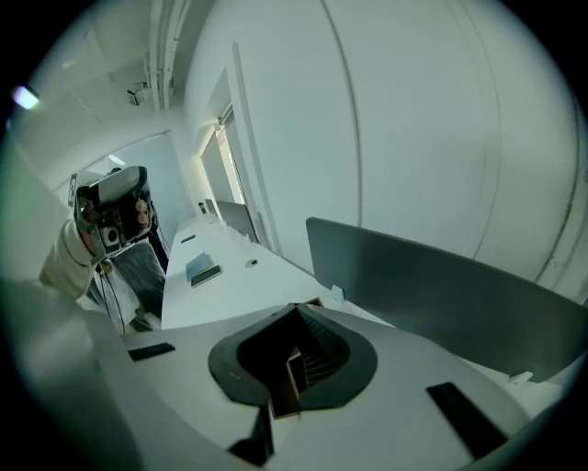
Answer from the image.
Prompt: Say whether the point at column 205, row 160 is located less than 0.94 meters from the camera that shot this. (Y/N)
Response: N

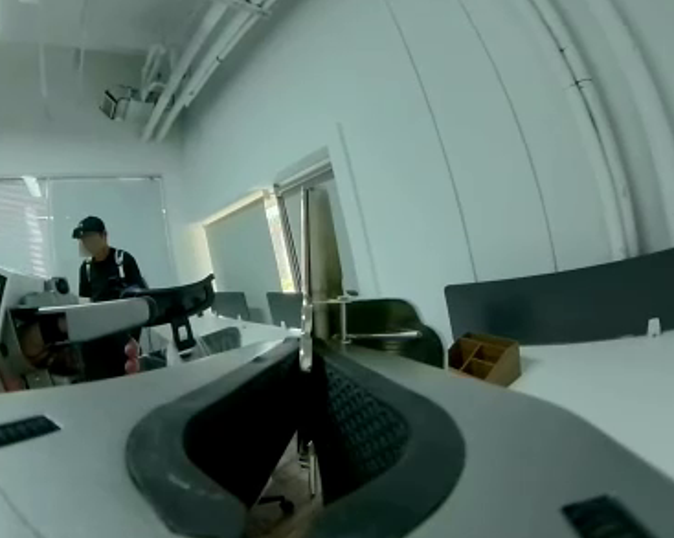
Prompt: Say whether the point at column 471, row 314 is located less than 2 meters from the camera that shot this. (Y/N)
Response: Y

